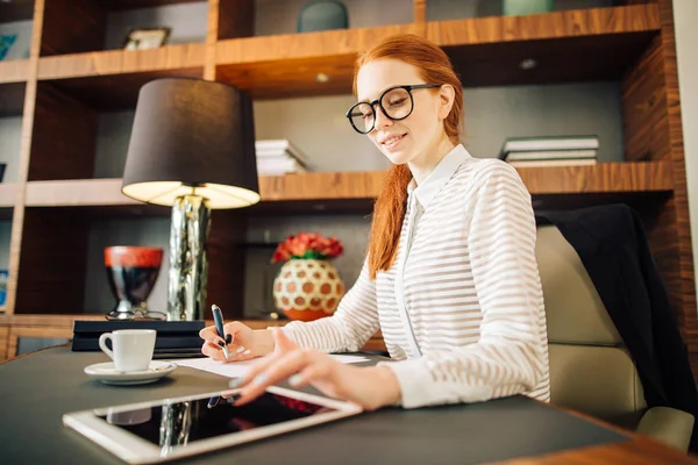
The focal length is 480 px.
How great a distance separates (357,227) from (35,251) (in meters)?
1.42

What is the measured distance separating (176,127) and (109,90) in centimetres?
122

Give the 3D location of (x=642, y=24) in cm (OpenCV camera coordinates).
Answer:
(101, -72, 165)

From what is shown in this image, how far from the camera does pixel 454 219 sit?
0.85 metres

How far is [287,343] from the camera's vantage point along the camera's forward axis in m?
0.53

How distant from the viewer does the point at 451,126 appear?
105 centimetres

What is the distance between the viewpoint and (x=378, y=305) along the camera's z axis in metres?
1.04

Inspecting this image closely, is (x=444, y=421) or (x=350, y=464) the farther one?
(x=444, y=421)

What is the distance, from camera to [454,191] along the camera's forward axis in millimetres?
889

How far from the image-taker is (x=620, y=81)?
2037 millimetres

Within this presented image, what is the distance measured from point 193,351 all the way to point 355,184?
99 centimetres

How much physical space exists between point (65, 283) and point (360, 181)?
1.54 metres

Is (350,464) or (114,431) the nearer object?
(350,464)

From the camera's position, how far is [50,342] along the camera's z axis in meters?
2.20

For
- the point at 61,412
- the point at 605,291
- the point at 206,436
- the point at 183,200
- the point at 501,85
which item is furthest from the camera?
the point at 501,85

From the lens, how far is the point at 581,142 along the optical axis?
1696mm

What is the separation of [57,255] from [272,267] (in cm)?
101

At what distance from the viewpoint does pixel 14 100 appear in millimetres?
2348

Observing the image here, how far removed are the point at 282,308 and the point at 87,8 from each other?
188 cm

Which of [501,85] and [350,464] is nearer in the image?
[350,464]

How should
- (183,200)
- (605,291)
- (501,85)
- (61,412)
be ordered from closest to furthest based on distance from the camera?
(61,412) < (605,291) < (183,200) < (501,85)

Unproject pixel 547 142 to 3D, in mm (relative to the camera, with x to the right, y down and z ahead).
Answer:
(708, -322, 1703)

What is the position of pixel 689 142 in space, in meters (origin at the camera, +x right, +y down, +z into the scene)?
(1.12, -0.30, 1.56)
